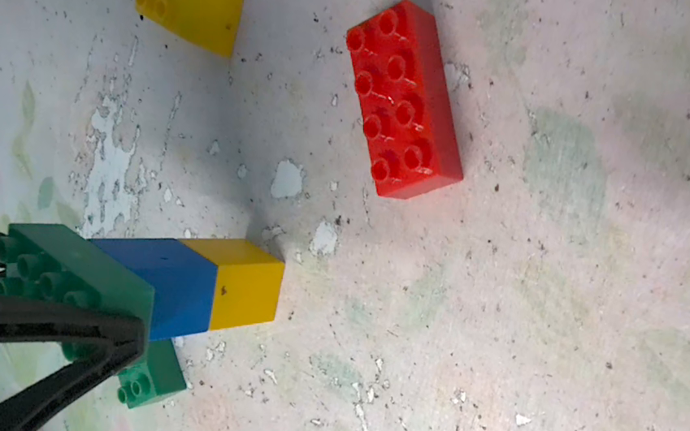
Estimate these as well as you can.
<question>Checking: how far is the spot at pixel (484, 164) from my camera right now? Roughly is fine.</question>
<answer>approximately 9 inches</answer>
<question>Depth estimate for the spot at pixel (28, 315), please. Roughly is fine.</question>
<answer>approximately 8 inches</answer>
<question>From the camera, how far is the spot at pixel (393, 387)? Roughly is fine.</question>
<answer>approximately 10 inches</answer>
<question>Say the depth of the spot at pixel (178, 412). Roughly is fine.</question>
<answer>approximately 15 inches</answer>
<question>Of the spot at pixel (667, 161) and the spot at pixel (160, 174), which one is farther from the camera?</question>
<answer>the spot at pixel (160, 174)</answer>
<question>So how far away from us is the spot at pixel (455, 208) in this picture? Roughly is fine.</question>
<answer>approximately 9 inches</answer>
